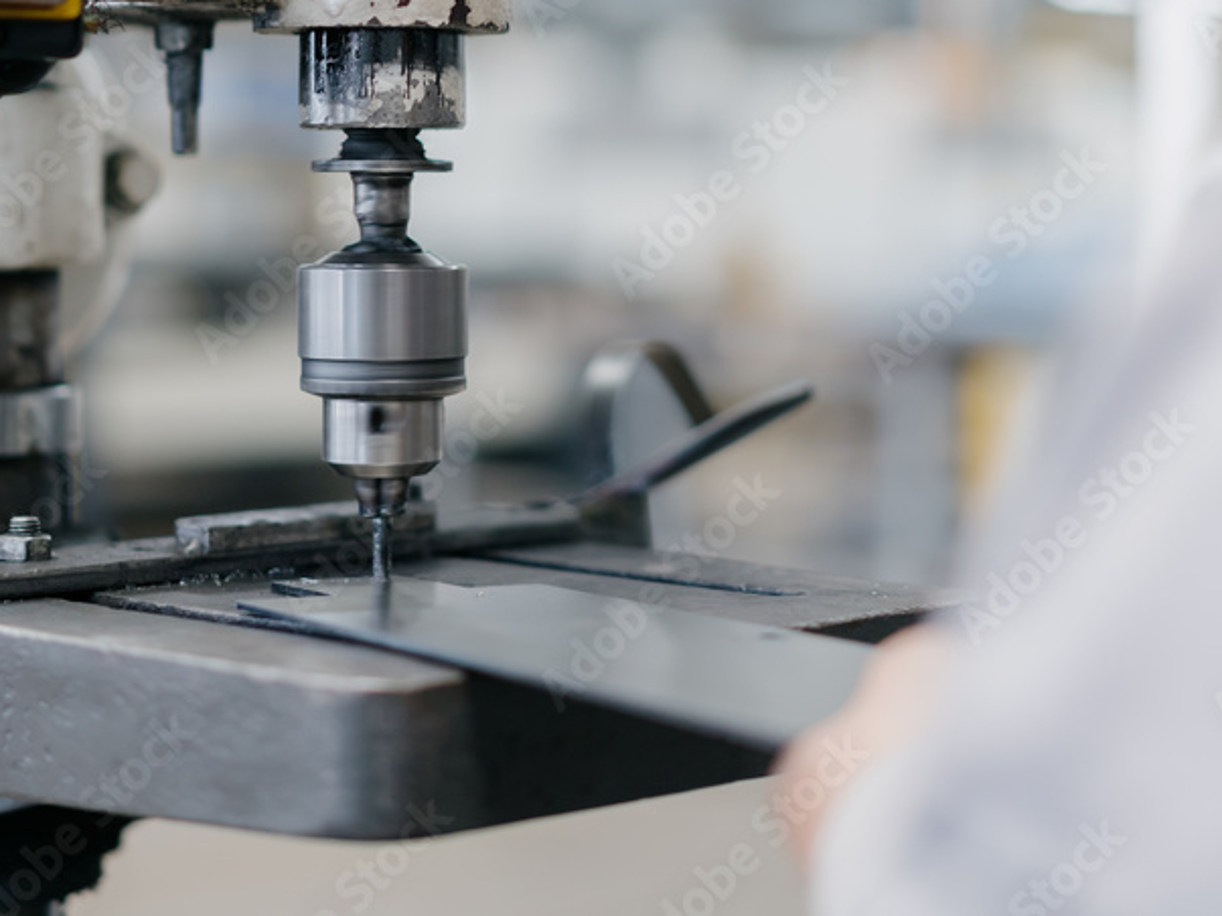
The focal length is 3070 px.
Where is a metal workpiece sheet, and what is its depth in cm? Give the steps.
Pixel: (594, 651)
Edges: (242, 602), (850, 694)
Size in the image = sqrt((850 - 242)**2 + (694 - 602)**2) = 615 px
Physical size ~ 16.9 cm
Distance from the camera = focal length * physical size / size in the image = 3070 * 16.9 / 615 = 84.4 cm
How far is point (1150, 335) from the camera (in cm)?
67.5
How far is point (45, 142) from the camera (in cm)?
107.7
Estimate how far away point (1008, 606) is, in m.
0.69
